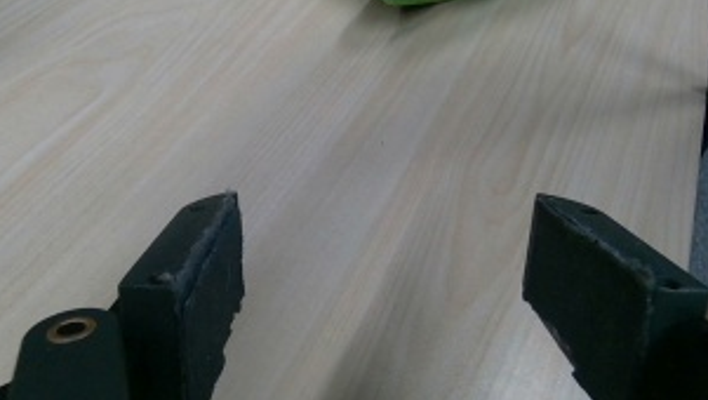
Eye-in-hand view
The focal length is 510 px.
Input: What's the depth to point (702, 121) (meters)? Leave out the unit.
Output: 0.232
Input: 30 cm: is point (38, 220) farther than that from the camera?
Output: no
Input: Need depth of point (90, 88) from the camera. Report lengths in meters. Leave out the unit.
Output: 0.206
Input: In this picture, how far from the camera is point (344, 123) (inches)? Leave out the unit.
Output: 8.2
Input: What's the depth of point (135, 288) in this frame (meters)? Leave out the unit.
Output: 0.068
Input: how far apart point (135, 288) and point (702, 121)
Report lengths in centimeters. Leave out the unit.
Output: 25.2
